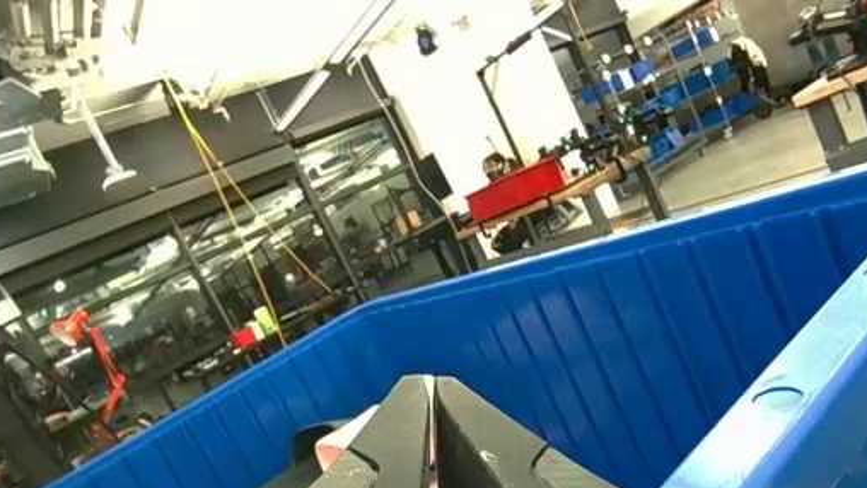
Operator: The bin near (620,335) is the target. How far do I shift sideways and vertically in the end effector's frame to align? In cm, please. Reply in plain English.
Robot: To center the bin near (620,335) on the tool axis, the gripper moves 13.9 centimetres right and 9.0 centimetres down.
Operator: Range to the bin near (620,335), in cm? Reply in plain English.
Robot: The bin near (620,335) lies at roughly 35.8 centimetres from the camera.
